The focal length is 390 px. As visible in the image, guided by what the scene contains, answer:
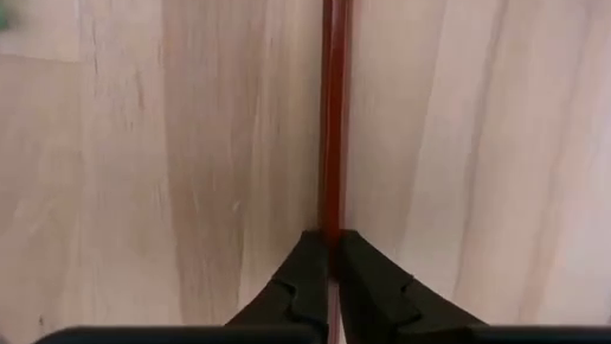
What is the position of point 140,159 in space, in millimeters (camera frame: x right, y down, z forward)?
(-43, -3, 98)

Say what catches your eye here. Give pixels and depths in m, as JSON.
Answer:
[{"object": "thin red pencil", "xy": [333, 95], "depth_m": 0.097}]

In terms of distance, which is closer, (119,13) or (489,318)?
(119,13)

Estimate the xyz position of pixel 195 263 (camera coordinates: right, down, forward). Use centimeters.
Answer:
(-3.0, 2.5, 10.5)

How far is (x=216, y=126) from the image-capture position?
98 millimetres

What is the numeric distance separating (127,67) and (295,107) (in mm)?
42

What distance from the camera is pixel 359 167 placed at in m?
0.102

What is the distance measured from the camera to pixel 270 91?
9.7 cm

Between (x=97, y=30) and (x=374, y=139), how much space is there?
0.073m

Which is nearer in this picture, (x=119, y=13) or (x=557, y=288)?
(x=119, y=13)

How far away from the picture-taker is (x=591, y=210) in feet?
0.356

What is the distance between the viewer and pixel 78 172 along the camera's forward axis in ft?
0.321

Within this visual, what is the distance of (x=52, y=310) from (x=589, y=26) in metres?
0.161

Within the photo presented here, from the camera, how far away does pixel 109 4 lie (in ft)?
0.296

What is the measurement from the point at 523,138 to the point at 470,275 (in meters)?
0.041

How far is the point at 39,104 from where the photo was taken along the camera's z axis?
0.094m

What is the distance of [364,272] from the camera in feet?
0.260
